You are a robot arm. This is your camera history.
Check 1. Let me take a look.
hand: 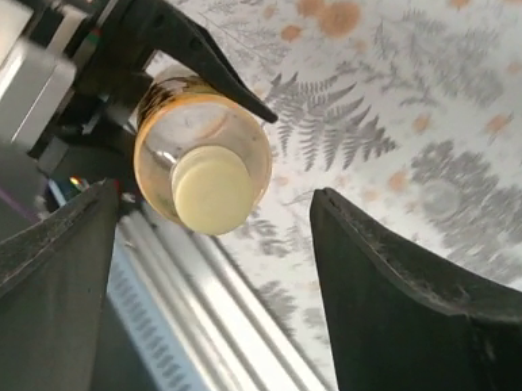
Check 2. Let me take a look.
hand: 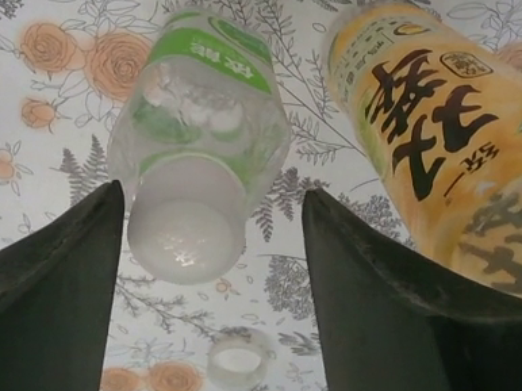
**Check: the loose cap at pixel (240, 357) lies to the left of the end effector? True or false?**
False

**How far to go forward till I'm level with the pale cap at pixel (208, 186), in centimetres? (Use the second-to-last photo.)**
2.7 cm

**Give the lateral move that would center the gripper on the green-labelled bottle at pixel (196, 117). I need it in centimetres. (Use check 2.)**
0.5 cm left

